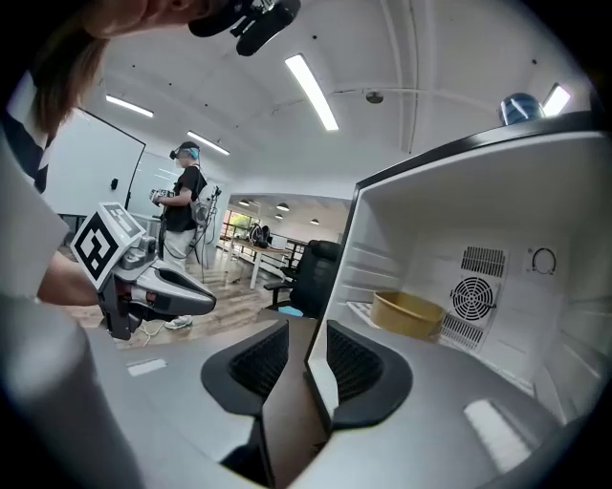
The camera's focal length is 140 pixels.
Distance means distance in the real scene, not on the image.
As the crow flies, point <432, 262> to point <304, 125> is 360 centimetres.
Measured from the camera, point <432, 262> is 28 centimetres away.
A straight line from point <400, 293> to point <355, 234> would be 19 centimetres long.
The estimated depth of point <400, 293> from the camera is 31 centimetres.
Measured in 3D, the distance from point <255, 213> to point <212, 127> is 308 centimetres.
